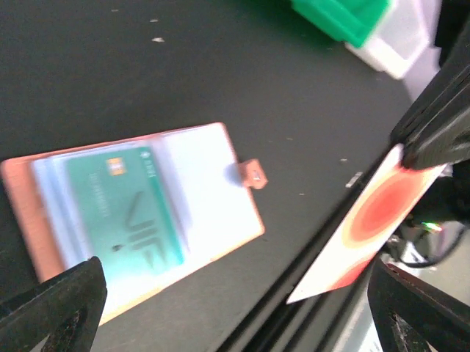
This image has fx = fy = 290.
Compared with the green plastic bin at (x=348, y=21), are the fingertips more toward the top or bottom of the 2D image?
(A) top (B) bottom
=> B
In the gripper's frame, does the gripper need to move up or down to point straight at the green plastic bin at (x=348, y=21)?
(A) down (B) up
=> B
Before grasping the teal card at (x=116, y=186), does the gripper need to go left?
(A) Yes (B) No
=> A
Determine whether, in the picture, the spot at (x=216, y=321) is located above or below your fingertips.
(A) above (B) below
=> B
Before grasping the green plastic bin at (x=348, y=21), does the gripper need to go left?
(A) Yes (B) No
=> B
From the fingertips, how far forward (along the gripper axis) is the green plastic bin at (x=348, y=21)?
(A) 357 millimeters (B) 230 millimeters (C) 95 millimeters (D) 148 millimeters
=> A
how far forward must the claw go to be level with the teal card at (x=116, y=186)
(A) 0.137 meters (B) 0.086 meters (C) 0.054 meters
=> B
